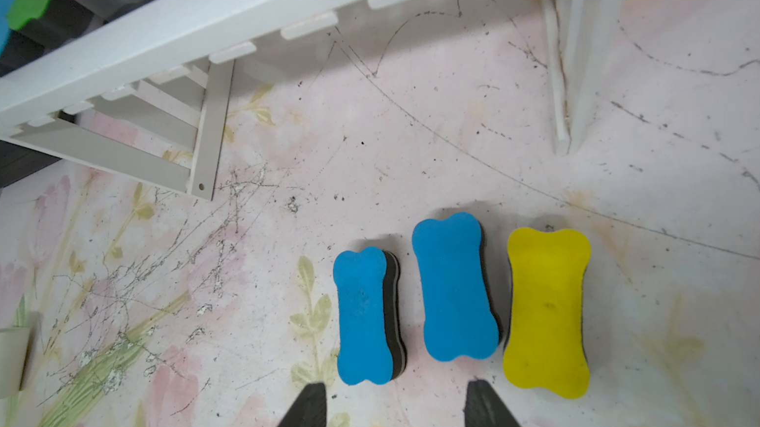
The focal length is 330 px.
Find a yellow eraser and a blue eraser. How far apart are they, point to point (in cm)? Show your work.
Yellow eraser: pixel (546, 361), depth ≈ 15.1 cm
Blue eraser: pixel (460, 329), depth ≈ 16.9 cm
Difference across the image ≈ 3.6 cm
Depth difference = 16.9 - 15.1 = 1.8 cm
Total distance = √(difference across the image² + depth difference²) = √(3.6² + 1.8²) = 4.0 cm
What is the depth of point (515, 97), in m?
0.205
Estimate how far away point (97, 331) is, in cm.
32.0
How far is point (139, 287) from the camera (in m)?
0.309
